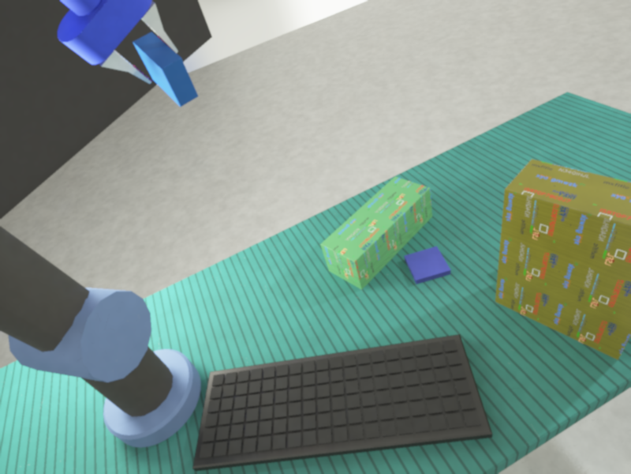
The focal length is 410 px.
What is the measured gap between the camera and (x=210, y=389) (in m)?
0.581

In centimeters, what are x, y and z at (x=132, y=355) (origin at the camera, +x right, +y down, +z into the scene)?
(-21.4, 13.9, 48.4)

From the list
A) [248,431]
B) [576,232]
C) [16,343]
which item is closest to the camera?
[576,232]

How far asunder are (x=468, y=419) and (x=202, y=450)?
0.325 m

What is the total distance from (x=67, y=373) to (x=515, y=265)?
1.754 ft

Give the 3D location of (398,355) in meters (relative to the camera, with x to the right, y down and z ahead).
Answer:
(0.111, 0.158, 0.549)

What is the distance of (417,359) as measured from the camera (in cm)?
53.6

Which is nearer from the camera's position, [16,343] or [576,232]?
[576,232]

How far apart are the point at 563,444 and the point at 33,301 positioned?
1.361 meters

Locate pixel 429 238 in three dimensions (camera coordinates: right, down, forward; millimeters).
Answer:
(195, 3, 707)

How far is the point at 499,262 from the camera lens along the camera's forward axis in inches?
20.94

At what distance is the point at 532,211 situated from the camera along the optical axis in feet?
1.466

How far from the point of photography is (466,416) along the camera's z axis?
1.549ft

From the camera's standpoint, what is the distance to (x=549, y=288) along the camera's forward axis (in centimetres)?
49.9

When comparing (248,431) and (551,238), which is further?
(248,431)

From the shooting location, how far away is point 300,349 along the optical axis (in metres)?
0.609

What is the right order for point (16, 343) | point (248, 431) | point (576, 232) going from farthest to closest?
point (248, 431) > point (16, 343) > point (576, 232)

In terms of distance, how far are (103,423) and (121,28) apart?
539 mm

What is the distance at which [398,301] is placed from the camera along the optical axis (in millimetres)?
629

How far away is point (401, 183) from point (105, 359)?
20.53 inches

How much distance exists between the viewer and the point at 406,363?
536mm

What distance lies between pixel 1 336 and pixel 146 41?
2.154m
